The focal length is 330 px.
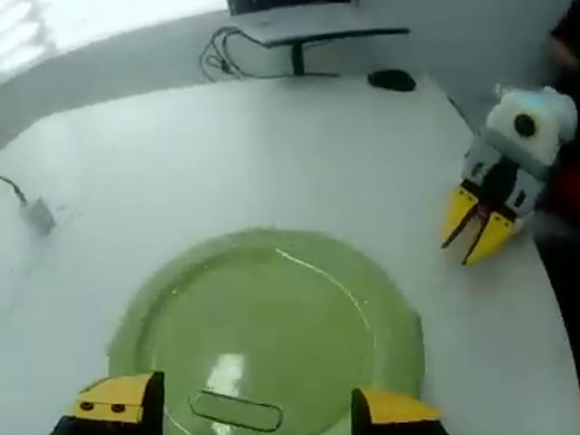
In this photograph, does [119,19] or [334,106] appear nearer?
[334,106]

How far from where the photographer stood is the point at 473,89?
3.347 feet

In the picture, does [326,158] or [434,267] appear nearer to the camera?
[434,267]

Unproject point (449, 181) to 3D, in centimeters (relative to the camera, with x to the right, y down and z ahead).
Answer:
(20.2, -4.8, 38.1)

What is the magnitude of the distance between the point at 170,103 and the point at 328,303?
2.165 ft

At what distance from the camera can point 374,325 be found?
0.162 meters

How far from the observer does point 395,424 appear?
0.078 m

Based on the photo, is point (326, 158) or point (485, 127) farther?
point (326, 158)

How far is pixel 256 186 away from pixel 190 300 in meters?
0.230

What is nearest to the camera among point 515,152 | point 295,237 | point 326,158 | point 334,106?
point 295,237

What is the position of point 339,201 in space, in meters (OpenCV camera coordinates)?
(0.054, -0.018, 0.363)

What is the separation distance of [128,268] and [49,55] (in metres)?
1.581

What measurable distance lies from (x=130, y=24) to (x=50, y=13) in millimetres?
481

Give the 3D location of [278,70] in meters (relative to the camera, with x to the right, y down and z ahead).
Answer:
(-0.033, -0.513, 1.074)

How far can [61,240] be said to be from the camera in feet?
1.140

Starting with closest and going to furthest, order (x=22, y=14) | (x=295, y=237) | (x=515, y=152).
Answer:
(x=295, y=237) < (x=515, y=152) < (x=22, y=14)

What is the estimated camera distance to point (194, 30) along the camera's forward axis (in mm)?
1095

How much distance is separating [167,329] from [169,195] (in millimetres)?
259

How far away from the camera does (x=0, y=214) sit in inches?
16.53

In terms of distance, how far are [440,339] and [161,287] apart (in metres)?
0.209

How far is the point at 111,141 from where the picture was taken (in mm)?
568

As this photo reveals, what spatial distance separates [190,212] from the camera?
1.204 ft

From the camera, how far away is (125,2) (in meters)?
1.011
